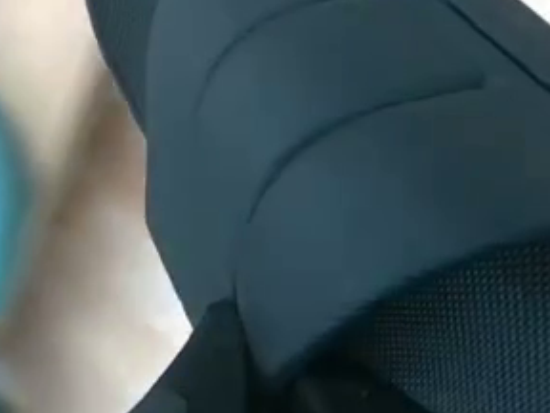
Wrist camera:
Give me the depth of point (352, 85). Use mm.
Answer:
95 millimeters
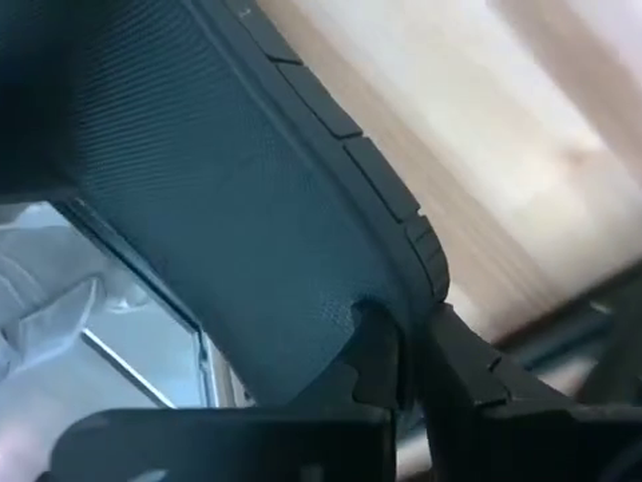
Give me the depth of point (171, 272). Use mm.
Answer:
156 millimeters
